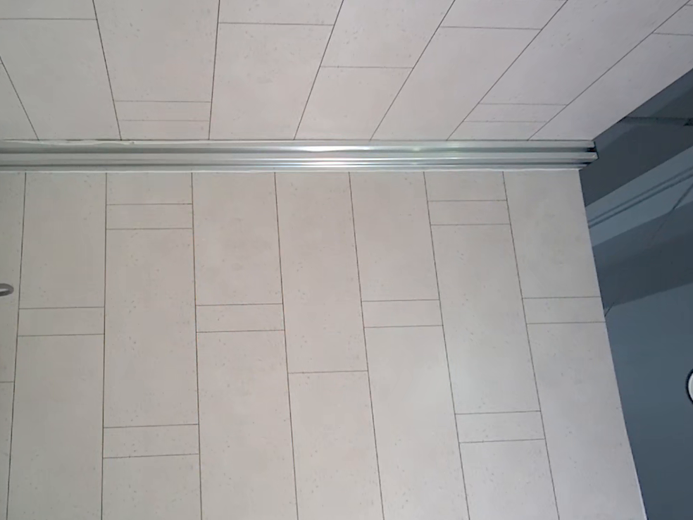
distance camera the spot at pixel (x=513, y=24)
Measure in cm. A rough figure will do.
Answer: 62 cm
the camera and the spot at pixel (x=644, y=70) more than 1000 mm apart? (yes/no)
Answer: no
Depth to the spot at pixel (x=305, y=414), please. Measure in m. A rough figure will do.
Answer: 0.65 m
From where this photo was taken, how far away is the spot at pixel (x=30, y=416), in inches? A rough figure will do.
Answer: 20 in
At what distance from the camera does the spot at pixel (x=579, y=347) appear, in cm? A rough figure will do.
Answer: 83 cm
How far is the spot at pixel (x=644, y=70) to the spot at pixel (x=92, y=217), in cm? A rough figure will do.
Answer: 75 cm
